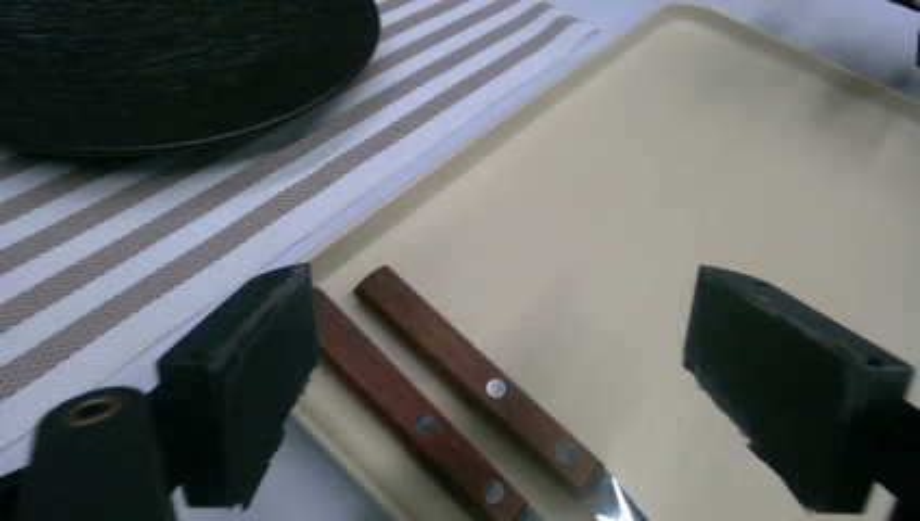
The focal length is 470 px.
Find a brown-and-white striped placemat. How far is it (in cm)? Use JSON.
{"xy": [135, 237], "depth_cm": 18.0}
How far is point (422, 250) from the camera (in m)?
0.191
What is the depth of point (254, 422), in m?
0.069
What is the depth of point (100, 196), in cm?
18.9
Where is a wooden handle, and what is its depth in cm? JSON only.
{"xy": [380, 289], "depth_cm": 16.5}
